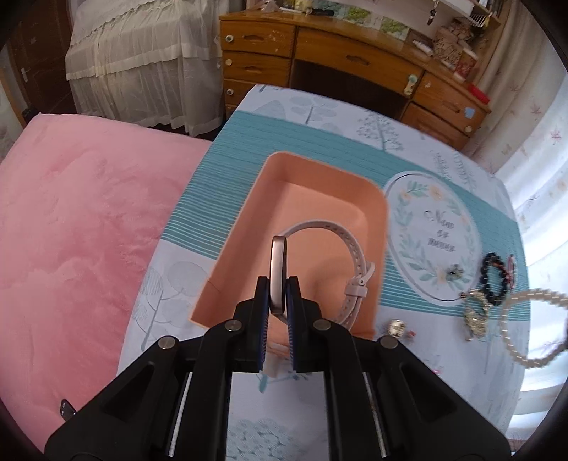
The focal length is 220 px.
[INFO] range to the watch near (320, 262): 0.219 metres.
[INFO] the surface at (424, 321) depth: 0.194 metres.
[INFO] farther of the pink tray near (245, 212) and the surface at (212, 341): The pink tray near (245, 212).
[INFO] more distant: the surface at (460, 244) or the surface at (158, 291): The surface at (460, 244).
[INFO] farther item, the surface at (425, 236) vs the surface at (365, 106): The surface at (365, 106).
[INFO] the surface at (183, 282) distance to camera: 0.200 metres.
